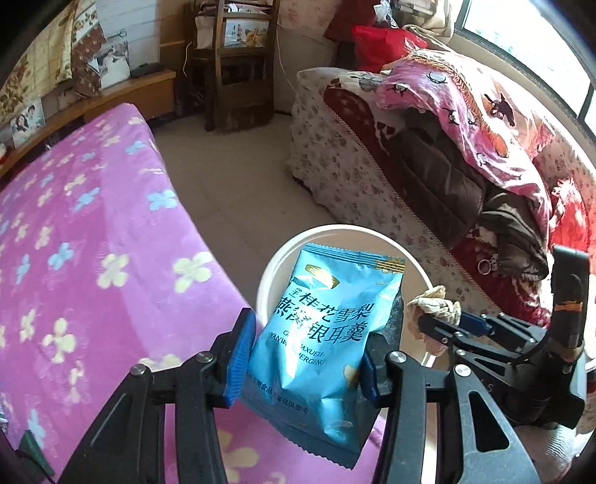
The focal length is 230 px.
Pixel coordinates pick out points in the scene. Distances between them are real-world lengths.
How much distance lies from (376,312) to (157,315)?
0.499 ft

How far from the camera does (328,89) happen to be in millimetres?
493

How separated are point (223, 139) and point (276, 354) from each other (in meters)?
1.257

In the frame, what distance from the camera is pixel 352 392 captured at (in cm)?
7.4

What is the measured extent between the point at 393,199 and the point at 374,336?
530 millimetres

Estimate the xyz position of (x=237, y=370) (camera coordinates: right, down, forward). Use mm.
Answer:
(-22, 43, 75)

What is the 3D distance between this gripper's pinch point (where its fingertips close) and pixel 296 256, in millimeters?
195

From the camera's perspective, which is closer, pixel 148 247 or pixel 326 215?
pixel 148 247

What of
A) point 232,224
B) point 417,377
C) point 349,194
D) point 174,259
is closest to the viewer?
point 417,377

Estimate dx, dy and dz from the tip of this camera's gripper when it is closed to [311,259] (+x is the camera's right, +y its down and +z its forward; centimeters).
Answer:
(0.9, -3.3, 0.6)

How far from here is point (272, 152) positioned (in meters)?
1.048

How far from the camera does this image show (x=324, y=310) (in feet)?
0.345

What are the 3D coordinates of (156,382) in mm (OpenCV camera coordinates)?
(-52, 47, 63)

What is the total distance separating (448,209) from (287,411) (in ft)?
1.600

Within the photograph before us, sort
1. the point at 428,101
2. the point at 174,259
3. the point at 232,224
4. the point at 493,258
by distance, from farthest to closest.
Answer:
the point at 232,224 → the point at 493,258 → the point at 428,101 → the point at 174,259

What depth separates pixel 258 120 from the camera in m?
1.173

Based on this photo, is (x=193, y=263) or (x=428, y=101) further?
(x=428, y=101)

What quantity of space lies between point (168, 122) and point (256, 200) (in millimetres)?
1034

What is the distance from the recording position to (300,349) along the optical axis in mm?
90

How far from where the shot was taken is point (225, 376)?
0.222 feet

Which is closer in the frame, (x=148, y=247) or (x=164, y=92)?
(x=148, y=247)

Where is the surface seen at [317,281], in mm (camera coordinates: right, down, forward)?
(11, 14, 121)

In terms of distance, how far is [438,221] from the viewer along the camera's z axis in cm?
42.9

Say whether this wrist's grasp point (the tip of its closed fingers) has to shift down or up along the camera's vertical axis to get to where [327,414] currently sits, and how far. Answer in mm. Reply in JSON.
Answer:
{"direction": "down", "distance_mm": 23}

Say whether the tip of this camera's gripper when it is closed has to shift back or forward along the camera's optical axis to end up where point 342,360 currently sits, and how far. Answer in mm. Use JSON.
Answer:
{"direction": "back", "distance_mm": 49}

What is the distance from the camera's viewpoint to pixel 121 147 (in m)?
0.262

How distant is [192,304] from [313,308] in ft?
0.336
